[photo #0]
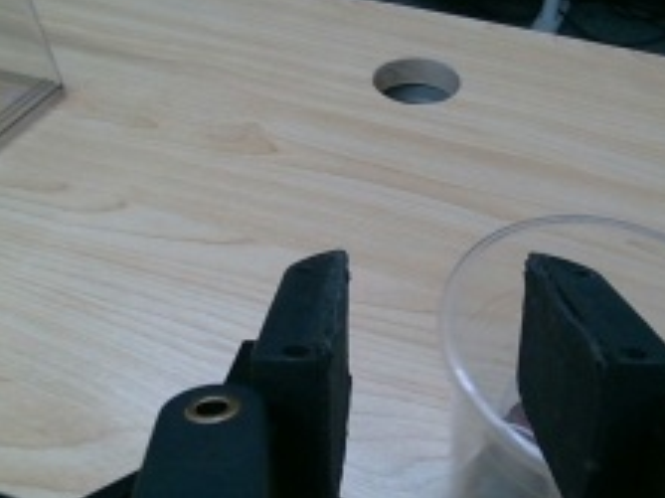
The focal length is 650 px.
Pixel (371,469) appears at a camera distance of 8 inches.
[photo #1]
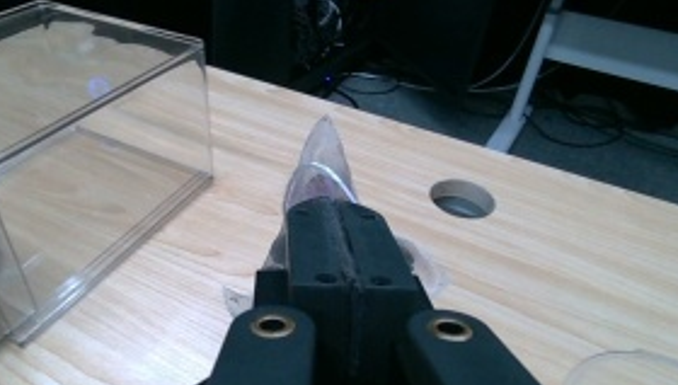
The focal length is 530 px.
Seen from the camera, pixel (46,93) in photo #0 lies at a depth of 14 inches.
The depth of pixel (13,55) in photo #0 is 13 inches.
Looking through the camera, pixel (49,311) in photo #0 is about 10 inches away.
